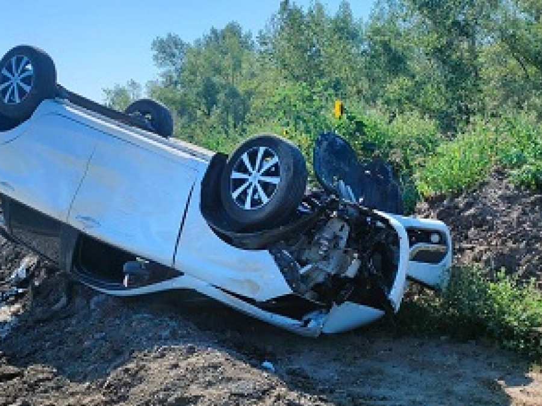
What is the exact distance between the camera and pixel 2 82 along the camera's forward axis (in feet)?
23.1

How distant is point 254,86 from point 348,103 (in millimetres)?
14632

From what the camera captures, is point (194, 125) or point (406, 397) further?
point (194, 125)

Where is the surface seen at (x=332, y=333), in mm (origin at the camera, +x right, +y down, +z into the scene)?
(486, 1040, 6008)

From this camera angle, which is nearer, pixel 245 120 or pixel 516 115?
pixel 516 115

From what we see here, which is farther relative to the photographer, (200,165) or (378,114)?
(378,114)

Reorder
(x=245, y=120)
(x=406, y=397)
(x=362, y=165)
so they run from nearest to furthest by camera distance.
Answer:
(x=406, y=397) → (x=362, y=165) → (x=245, y=120)

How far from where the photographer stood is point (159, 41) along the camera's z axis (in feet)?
200

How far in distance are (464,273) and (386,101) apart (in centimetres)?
1400

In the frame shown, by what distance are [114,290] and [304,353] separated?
1672 mm

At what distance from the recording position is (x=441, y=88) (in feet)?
60.2

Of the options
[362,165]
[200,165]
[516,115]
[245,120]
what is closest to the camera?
[200,165]

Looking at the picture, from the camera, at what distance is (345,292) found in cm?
569

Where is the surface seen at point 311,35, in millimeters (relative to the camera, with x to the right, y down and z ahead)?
(1370, -5650, 25453)

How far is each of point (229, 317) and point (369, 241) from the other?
1388mm

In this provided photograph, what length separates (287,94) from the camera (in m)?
14.3

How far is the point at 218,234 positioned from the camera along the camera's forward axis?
18.2 ft

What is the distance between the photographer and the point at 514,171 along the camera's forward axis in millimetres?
8673

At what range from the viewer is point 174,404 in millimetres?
4408

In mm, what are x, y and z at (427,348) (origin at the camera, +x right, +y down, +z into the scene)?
(1253, 1169, 6075)

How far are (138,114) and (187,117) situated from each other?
92.1 feet

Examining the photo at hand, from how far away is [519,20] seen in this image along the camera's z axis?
810 inches

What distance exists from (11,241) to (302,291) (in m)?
3.31
